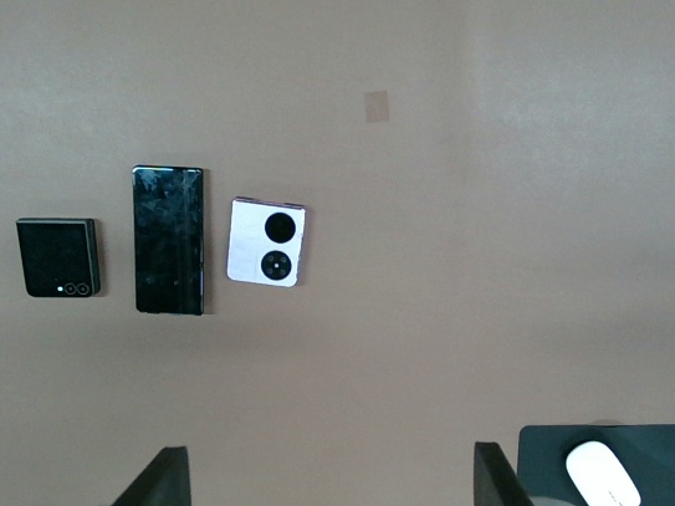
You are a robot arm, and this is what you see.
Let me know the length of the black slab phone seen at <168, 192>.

15.4 centimetres

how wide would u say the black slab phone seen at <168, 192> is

7.2 centimetres

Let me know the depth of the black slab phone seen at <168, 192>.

49.3 centimetres

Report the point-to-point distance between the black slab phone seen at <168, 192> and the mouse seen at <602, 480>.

58.0 centimetres

